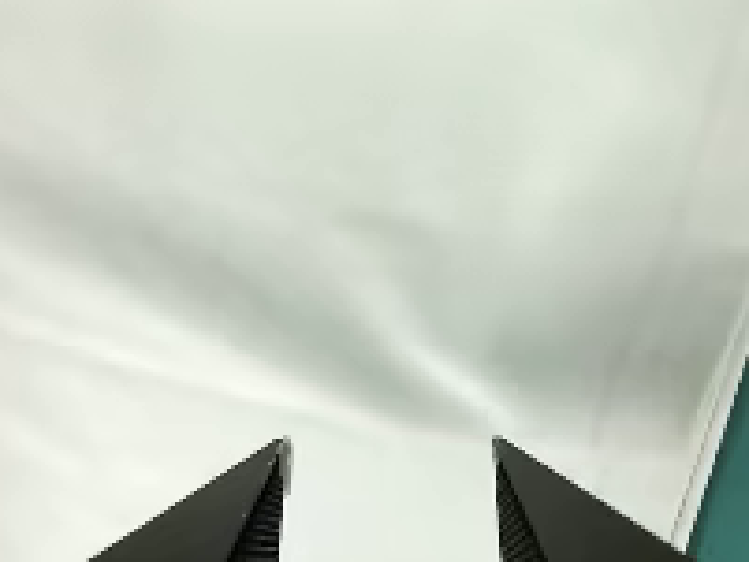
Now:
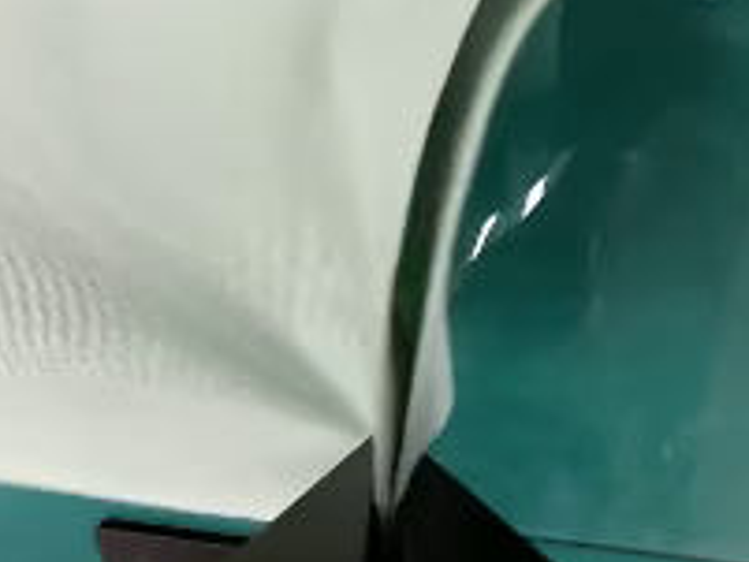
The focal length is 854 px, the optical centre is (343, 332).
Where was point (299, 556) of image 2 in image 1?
on the gripper
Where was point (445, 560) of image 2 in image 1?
on the gripper
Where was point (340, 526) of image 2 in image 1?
on the gripper
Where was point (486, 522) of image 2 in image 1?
on the gripper
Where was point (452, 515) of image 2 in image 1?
on the gripper
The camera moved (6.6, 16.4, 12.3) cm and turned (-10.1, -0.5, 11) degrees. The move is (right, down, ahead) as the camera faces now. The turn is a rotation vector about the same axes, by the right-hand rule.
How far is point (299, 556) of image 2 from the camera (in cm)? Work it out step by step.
In image 1: it moves with the camera, so can't triangulate
Estimated depth ≈ 11.5 cm
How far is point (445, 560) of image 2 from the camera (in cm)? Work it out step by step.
In image 1: it moves with the camera, so can't triangulate
Estimated depth ≈ 11.3 cm
